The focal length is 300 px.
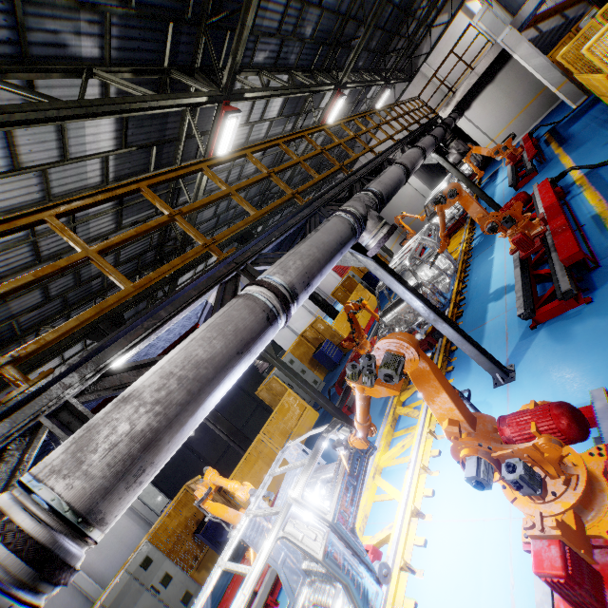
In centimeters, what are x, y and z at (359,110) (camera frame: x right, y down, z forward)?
(406, -1411, 2219)

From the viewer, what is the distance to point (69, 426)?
1.97 metres

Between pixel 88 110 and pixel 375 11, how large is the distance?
1151cm

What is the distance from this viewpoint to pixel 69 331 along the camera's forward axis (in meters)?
2.30

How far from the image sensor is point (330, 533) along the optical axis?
3365mm

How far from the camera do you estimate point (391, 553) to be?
390 cm

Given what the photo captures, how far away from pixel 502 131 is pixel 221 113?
16.4 metres

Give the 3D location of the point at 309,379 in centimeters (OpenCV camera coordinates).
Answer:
(23, 338, 1359)

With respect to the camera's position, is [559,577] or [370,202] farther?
[370,202]

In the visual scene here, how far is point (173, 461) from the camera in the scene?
46.1 ft

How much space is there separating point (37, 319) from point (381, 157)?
1128 cm

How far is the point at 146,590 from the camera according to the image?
780cm

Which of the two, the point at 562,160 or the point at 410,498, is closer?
the point at 410,498

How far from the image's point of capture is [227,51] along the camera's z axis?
27.0ft

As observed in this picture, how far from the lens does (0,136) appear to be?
5.37 m

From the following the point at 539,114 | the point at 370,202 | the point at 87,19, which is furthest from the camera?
the point at 539,114

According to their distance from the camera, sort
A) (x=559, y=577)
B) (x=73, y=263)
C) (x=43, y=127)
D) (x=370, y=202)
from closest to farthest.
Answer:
(x=559, y=577)
(x=73, y=263)
(x=370, y=202)
(x=43, y=127)

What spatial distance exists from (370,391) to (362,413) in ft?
1.56

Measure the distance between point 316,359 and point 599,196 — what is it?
1102 centimetres

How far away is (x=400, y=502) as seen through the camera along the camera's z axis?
14.7ft

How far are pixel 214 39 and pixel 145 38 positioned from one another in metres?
2.06

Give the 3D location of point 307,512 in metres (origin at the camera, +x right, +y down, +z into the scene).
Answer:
(0.04, 2.42, 3.53)

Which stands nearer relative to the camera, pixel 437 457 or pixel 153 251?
pixel 437 457
